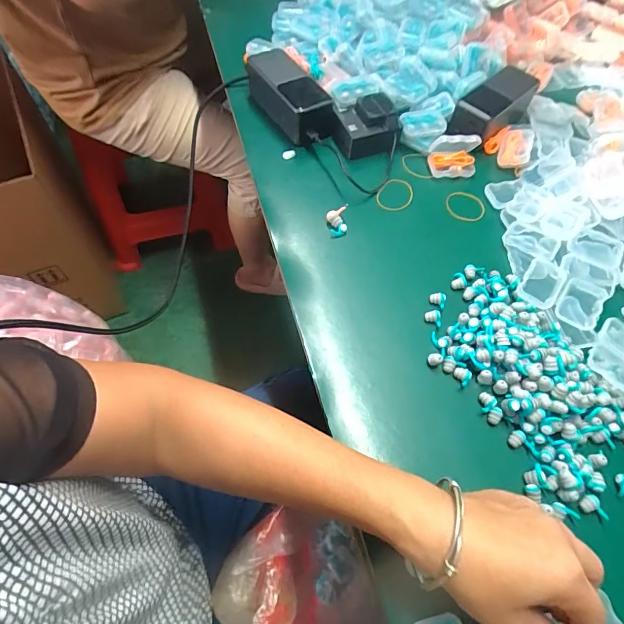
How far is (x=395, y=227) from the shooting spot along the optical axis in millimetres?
437

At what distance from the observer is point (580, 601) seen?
210 millimetres

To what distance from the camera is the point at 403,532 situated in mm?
225

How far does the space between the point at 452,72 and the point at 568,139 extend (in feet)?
0.563

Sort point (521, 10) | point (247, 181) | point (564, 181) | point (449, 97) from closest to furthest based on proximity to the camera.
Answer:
1. point (564, 181)
2. point (449, 97)
3. point (521, 10)
4. point (247, 181)

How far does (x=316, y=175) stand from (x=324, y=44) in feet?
0.738

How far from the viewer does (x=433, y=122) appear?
1.573 feet

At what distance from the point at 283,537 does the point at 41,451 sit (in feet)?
1.224

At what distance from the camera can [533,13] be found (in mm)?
602

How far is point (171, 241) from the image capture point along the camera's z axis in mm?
1190

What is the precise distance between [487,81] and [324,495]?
529 mm

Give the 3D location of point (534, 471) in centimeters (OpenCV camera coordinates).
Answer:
(17.7, 12.6, 31.0)

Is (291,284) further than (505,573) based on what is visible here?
Yes

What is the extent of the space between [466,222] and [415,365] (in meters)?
0.193

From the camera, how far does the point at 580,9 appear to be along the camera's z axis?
619mm

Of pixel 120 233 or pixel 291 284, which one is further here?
pixel 120 233

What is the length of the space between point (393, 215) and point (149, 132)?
60.2cm

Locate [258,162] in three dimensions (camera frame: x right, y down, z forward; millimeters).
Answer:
(-65, -183, 486)

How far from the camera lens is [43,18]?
2.298 feet

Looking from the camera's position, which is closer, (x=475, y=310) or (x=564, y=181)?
(x=475, y=310)

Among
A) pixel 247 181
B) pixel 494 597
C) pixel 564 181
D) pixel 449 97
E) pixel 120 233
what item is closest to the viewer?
pixel 494 597

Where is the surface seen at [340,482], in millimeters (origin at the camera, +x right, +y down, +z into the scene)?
(18, 104, 243)

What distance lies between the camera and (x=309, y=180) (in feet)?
1.519
